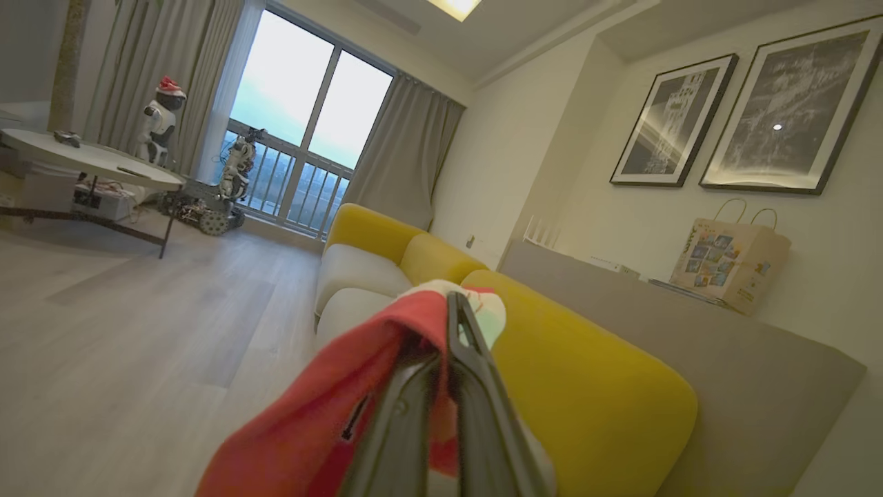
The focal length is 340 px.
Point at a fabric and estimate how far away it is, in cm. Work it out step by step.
Position in the image: (390, 187)
Endpoints: (370, 136), (441, 166)
Apparent size = √((441 - 370)² + (166 - 136)²) = 77 px
Actual size ≈ 83.0 cm
Depth = focal length · actual size / apparent size = 340 · 83.0 / 77 = 366.5 cm
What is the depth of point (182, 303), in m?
1.637
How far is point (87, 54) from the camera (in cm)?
226.1
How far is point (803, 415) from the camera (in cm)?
72.5
